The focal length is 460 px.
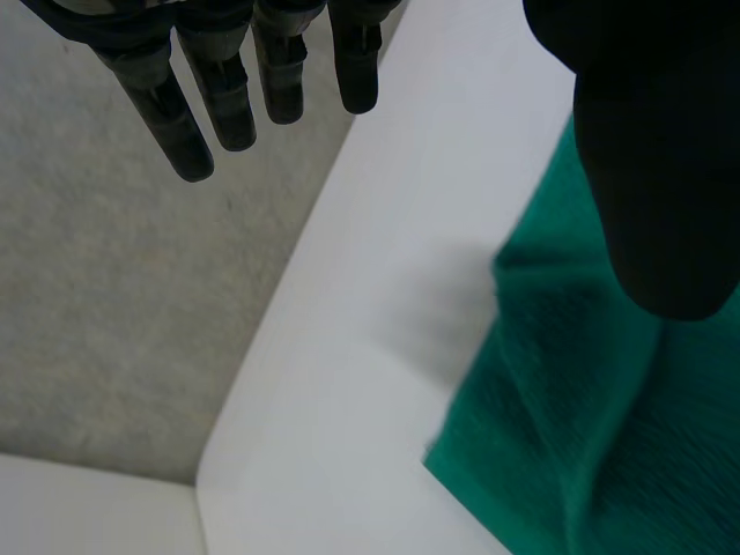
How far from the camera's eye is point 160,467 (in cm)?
58.7

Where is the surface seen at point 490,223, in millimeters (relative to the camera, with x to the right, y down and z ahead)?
(78, -38, 296)

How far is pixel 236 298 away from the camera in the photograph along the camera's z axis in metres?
0.60

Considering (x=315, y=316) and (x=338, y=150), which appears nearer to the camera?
(x=315, y=316)

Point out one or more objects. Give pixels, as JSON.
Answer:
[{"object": "towel", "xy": [578, 406]}]

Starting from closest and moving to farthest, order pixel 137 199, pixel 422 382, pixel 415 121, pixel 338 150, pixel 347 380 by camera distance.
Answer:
1. pixel 422 382
2. pixel 347 380
3. pixel 415 121
4. pixel 137 199
5. pixel 338 150

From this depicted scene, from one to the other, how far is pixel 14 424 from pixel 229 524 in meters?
0.28

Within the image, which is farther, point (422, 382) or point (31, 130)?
point (31, 130)

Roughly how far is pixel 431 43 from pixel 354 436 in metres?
0.42

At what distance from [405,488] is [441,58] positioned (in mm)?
406

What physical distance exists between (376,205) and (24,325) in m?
0.41

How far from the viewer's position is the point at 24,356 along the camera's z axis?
1.649ft

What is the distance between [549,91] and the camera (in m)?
0.30

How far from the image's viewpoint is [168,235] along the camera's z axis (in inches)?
21.60

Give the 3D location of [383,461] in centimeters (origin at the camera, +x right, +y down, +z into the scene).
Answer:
(0.8, 11.6, 29.0)

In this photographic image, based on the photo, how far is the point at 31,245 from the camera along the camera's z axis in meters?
0.49

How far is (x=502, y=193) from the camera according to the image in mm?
297

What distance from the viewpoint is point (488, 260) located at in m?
0.28
